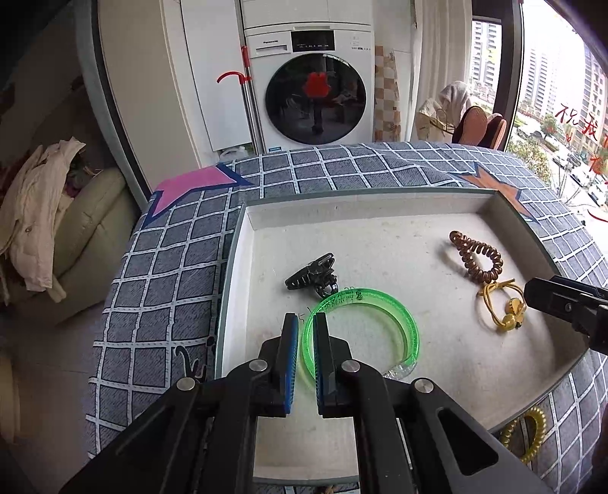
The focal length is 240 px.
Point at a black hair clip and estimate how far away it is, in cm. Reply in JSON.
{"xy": [317, 275], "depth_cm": 16.9}
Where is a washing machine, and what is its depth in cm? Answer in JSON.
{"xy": [313, 74], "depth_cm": 82.5}
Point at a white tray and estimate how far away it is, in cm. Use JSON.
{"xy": [387, 239], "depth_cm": 20.5}
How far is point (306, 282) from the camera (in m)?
0.174
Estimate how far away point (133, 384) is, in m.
0.133
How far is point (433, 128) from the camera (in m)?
0.761
